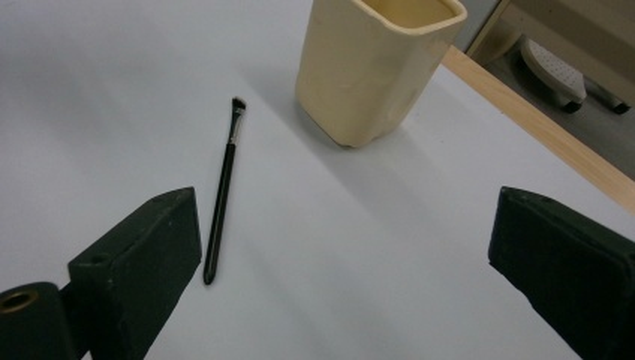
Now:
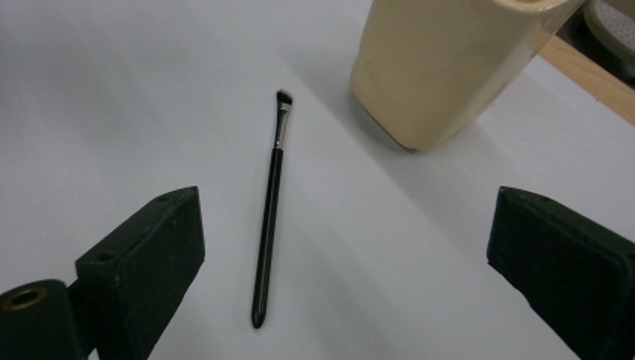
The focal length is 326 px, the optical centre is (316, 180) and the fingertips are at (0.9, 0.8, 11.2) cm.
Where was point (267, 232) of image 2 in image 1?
[219, 209]
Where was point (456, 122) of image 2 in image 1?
[377, 122]
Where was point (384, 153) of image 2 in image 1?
[323, 150]
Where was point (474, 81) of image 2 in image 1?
[382, 87]
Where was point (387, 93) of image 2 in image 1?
[322, 99]
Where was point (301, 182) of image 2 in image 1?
[251, 171]
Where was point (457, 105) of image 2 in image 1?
[374, 107]
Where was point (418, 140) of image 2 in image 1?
[350, 138]
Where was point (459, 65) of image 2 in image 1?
[369, 74]
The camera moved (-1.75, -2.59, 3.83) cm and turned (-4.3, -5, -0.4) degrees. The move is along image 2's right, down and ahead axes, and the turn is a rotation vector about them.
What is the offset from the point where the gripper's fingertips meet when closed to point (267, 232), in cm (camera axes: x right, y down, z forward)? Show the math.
Match in image 1: (219, 209)
Lens distortion: small
Without the rotation = (219, 209) rotated by (4.3, 5, 0.4) degrees = (249, 184)
Parallax in y = 184 - 232 = -48 px
Pixels from centre = 184 - 180 = 4 px
Depth = (focal length · move down - pixels from centre · move ahead) / parallax = (326 · (-2.59) - 4 · 3.83) / (-48) = (-844.34 - 15.32) / (-48) = -859.66 / (-48) = 17.9 cm
Right of the camera = (x - centre x) · depth / focal length = (267 - 316) · 17.9 / 326 = -2.7 cm
Down from the camera = (y - centre y) · depth / focal length = (232 - 180) · 17.9 / 326 = 2.9 cm
Offset = (right, down, depth) - fingertips = (-2.7, 2.9, 17.9) - (0.9, 0.8, 11.2) = (-3.6, 2.1, 6.7) cm
If I closed now, would that point be between the fingertips? no
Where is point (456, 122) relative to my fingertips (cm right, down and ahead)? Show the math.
Match in image 1: (377, 122)
Lens distortion: small
Without the rotation = (377, 122) rotated by (4.3, 5, 0.4) degrees = (409, 95)
Parallax in x = 409 - 456 = -47 px
Pixels from centre = 409 - 316 = 93 px
Depth = (focal length · move right - pixels from centre · move ahead) / parallax = (326 · (-1.75) - 93 · 3.83) / (-47) = (-570.5 - 356.19) / (-47) = -926.69 / (-47) = 19.7 cm
Right of the camera = (x - centre x) · depth / focal length = (456 - 316) · 19.7 / 326 = 8.5 cm
Down from the camera = (y - centre y) · depth / focal length = (122 - 180) · 19.7 / 326 = -3.5 cm
Offset = (right, down, depth) - fingertips = (8.5, -3.5, 19.7) - (0.9, 0.8, 11.2) = (7.6, -4.3, 8.5) cm
If I closed now, would that point be between the fingertips? no
